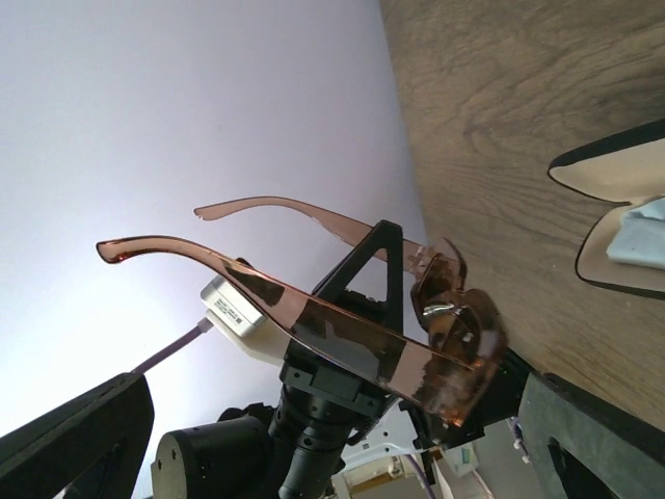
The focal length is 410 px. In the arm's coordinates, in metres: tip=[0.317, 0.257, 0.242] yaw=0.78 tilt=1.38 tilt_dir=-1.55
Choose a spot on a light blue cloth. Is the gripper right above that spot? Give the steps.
Light blue cloth: pixel (638, 244)
Going straight down, the gripper lands: right of the image
Error right in the image ≈ -0.033 m
Error up in the image ≈ -0.135 m
Image right, in the arm's axes = (cos(yaw), sin(yaw)) = (cos(0.78), sin(0.78)) = (0.711, 0.703)
Image up, in the arm's axes = (-sin(yaw), cos(yaw)) = (-0.703, 0.711)
Move = error right × image right + error up × image up = -0.033 × (0.711, 0.703) + (-0.135) × (-0.703, 0.711) = (0.071, -0.119) m
Target = tip + move = (0.317, 0.257) + (0.071, -0.119) = (0.388, 0.138) m
Length of the move = √(0.071² + (-0.119)²) = 0.139 m
Lined up (within 0.02 m)? 0.139 ≥ 0.02, so no
